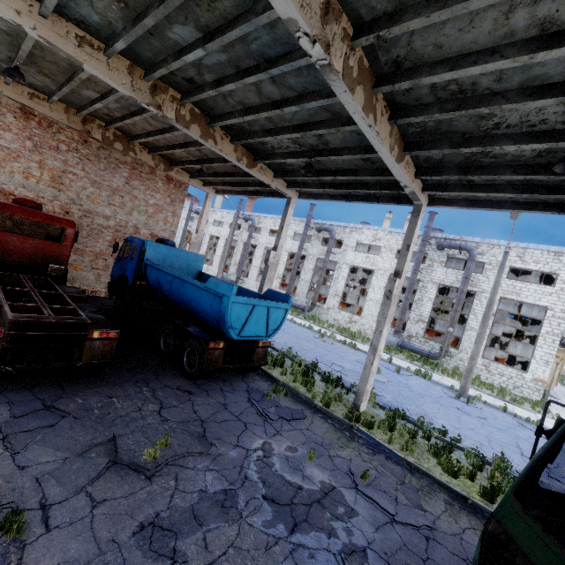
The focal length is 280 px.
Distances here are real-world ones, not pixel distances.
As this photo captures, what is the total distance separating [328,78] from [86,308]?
844cm

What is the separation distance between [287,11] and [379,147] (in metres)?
3.77

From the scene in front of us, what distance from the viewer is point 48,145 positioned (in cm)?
1256

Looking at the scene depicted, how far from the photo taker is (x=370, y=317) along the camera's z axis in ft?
94.8

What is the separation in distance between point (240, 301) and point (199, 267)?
20.2 ft

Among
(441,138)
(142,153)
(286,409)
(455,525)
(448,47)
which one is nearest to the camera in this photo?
(448,47)

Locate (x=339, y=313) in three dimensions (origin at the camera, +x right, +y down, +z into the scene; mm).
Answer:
(6267, 3449, 31094)

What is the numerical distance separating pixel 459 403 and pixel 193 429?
46.1ft

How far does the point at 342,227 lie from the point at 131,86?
27.1 meters

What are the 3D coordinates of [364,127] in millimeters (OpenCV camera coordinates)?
(1826, -3464, 6316)

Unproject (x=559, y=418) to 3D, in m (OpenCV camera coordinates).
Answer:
(3.15, 1.54, 3.21)

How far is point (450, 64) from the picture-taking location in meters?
4.95

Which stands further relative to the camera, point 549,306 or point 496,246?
point 496,246

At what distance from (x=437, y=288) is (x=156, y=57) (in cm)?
2582

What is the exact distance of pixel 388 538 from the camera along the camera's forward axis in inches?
196

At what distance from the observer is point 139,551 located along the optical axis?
3.67m

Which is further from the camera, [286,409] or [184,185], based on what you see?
[184,185]

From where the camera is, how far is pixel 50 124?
1245 cm

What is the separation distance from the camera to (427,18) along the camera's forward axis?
4.22m

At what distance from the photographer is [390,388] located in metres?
13.7

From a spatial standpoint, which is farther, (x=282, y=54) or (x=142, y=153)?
(x=142, y=153)

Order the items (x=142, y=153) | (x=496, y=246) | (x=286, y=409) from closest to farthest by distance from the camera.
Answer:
(x=286, y=409), (x=142, y=153), (x=496, y=246)

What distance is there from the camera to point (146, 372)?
8.49 meters
